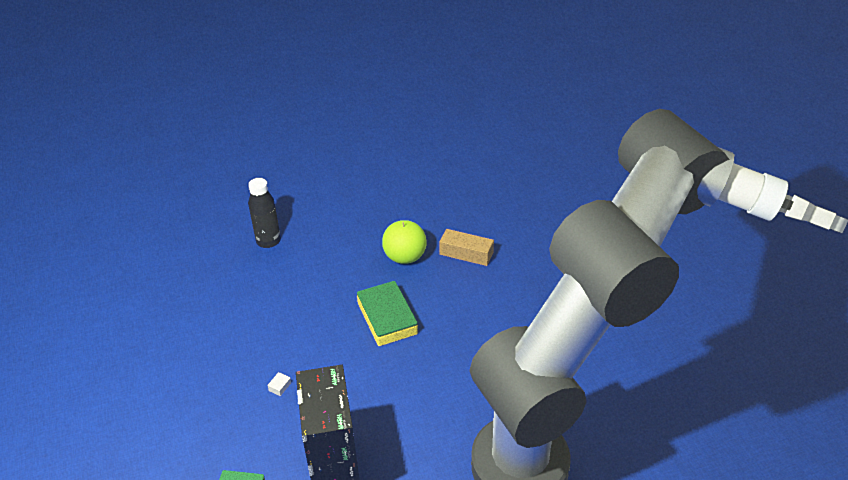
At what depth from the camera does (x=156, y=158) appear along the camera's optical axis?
5.808ft

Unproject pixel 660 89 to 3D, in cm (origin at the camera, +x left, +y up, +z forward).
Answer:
(-51.5, 32.8, 191.3)

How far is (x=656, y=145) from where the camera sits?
1174 mm

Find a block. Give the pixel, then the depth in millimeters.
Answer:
[279, 384], 1321 millimeters

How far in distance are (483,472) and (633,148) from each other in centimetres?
48.3

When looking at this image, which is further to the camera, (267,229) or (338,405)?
(267,229)

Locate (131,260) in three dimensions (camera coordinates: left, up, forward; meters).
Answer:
(0.516, -0.036, 1.550)

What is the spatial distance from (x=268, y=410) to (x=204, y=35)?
1.16 m

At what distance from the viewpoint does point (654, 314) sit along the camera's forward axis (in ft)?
4.68

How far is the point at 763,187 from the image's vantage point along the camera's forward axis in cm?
117.7

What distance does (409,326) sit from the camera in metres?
1.38

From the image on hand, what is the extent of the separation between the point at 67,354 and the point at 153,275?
20.0 cm

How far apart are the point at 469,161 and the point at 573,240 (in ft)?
2.47

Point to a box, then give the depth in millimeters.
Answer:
(466, 247), 1508 millimeters

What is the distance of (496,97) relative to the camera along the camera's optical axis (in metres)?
1.91

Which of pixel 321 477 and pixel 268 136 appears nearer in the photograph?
pixel 321 477

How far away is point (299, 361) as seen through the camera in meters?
1.37

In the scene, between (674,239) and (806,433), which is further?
(674,239)

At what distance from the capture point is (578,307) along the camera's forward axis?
1008 millimetres
